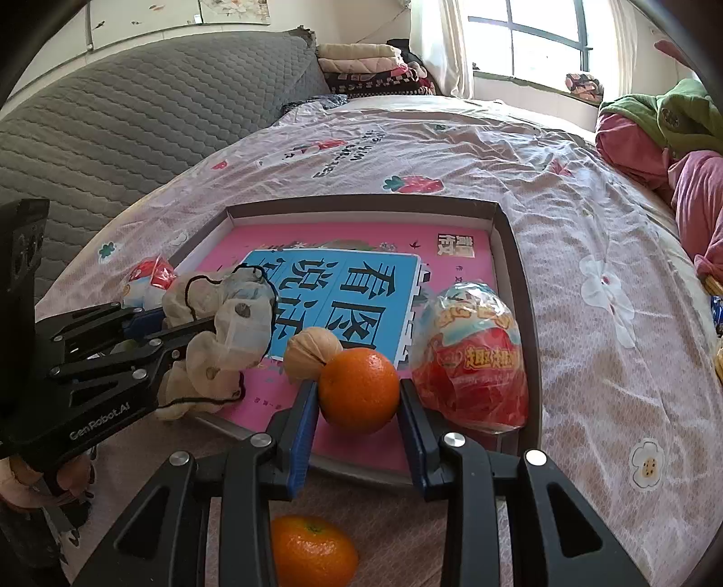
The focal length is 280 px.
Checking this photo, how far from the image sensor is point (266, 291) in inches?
6.44

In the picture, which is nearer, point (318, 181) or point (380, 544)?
point (380, 544)

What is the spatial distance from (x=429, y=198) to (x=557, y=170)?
1.009 ft

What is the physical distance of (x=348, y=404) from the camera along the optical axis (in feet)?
0.330

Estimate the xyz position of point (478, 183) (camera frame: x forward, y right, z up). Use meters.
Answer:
(0.312, 0.158, 0.175)

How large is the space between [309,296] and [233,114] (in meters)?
1.057

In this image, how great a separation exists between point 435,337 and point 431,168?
13.17 inches

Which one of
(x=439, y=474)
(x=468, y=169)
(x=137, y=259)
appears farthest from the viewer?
(x=468, y=169)

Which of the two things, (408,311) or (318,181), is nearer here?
(408,311)

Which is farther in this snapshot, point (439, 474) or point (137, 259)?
point (137, 259)

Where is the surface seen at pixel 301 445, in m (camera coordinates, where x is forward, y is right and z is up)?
(0.078, -0.018, -0.040)

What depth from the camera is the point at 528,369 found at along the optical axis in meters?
0.110

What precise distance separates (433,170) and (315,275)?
25.6cm

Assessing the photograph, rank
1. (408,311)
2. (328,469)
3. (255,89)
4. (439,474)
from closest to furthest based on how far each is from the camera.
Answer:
1. (439,474)
2. (328,469)
3. (408,311)
4. (255,89)

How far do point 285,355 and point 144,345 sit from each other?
7.8 cm

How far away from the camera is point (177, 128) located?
593mm

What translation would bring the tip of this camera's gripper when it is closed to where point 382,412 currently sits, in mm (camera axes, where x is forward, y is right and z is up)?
(-28, 8, 0)

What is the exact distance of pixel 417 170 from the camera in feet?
1.137

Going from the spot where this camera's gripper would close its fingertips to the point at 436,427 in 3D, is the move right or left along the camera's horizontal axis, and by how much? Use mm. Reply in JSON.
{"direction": "right", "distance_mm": 24}

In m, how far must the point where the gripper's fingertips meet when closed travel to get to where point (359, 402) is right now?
0.030

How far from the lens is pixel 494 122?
0.522 meters

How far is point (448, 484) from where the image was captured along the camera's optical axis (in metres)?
0.062

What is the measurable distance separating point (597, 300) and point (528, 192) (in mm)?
201

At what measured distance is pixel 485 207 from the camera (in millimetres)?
215

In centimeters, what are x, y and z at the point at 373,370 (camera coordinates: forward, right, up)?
(10.5, 0.5, -2.1)

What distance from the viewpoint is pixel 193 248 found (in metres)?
0.256

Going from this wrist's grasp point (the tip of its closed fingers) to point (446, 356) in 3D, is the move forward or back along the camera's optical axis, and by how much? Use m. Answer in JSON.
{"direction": "back", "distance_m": 0.028}
